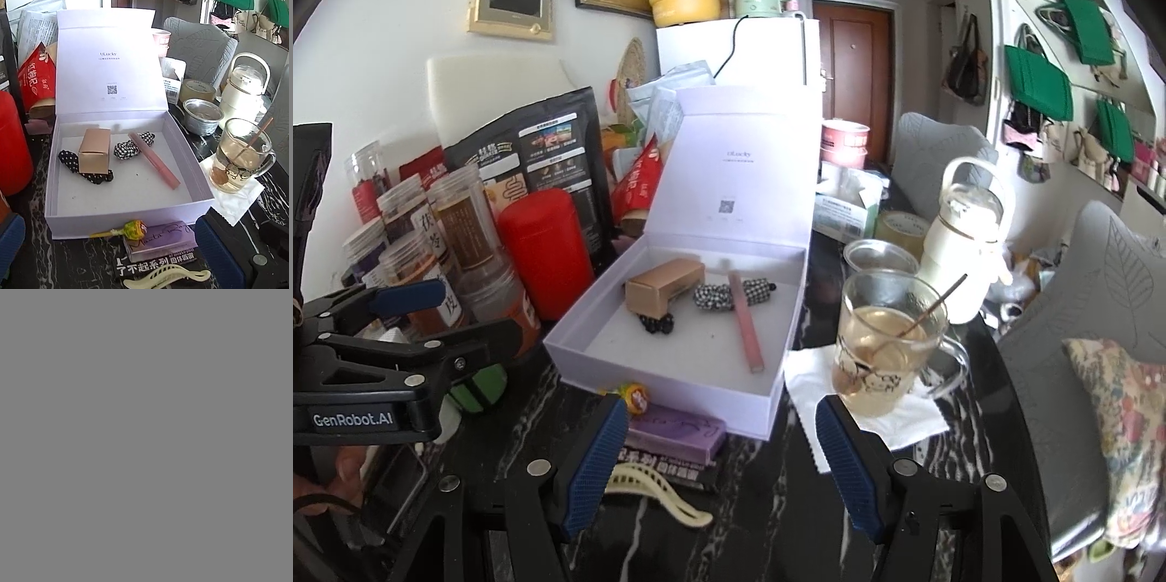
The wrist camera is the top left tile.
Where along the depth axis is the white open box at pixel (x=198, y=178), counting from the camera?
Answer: about 31.5 cm
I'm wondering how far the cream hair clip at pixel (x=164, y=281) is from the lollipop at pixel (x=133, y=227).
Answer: about 7.6 cm
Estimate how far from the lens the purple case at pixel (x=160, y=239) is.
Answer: about 24.1 cm
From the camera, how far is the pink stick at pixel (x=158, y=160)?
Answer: about 35.5 cm
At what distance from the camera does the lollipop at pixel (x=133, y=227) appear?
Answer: about 23.4 cm
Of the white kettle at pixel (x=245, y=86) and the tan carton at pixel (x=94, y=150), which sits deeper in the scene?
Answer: the white kettle
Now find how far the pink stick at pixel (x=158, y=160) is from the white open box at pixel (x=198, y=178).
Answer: about 7.5 cm
